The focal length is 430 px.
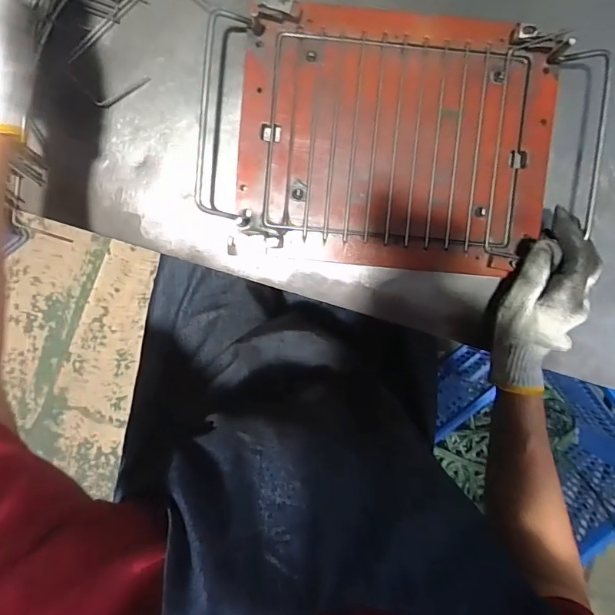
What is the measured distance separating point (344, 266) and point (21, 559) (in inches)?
12.82

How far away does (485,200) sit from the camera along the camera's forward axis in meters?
0.417

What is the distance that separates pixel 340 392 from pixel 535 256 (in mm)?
226

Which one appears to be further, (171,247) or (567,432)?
(567,432)

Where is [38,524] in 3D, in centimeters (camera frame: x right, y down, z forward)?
(-12.5, 10.0, 20.9)

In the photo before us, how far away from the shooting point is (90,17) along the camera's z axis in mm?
405

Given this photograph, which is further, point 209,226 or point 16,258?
point 16,258

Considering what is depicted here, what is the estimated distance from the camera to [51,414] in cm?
117.2

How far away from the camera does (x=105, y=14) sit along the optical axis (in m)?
0.406

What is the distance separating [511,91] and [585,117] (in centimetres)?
8.4

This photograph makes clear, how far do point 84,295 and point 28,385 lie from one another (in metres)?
0.279

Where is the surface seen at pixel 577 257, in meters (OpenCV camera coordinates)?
(0.236, -0.044, 0.371)

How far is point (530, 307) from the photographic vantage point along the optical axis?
0.382 m

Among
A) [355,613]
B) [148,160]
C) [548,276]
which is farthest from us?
[148,160]

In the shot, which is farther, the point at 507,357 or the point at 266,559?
the point at 507,357

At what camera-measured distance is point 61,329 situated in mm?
1154

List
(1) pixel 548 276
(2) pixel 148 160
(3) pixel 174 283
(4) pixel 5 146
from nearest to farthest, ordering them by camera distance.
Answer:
(4) pixel 5 146, (1) pixel 548 276, (2) pixel 148 160, (3) pixel 174 283

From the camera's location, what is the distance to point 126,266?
1.144m

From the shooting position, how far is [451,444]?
1.081m

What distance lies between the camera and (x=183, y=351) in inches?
20.54

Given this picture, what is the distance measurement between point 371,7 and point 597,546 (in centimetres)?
110.0

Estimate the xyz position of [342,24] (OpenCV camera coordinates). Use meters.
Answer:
(0.034, -0.271, 0.399)

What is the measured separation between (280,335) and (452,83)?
1.053 feet
